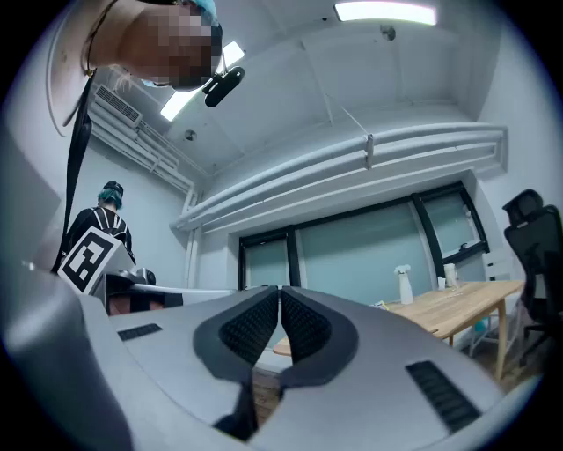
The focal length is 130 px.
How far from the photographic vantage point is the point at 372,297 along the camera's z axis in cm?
112.6

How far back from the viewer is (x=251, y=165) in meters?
2.004

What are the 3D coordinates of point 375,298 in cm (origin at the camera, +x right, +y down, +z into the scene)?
(94.6, 78.1, 111.0)

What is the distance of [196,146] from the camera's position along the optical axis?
192.0cm

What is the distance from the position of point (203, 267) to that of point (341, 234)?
2072 millimetres

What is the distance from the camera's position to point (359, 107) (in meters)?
1.410

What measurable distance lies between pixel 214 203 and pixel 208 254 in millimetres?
948

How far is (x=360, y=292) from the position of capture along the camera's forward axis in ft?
3.930

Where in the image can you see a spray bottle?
(403, 283)

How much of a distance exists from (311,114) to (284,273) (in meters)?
2.259

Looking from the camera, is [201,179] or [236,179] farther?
[201,179]

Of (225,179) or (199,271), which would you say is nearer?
(199,271)

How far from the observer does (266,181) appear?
1.217 metres

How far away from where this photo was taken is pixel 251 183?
1.242 metres

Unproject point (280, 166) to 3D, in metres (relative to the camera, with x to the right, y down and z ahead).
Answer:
(-0.033, -0.505, 1.129)

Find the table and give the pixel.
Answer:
(456, 305)

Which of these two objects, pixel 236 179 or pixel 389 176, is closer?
pixel 389 176

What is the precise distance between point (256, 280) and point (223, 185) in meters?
1.636

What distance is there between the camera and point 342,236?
1493 mm
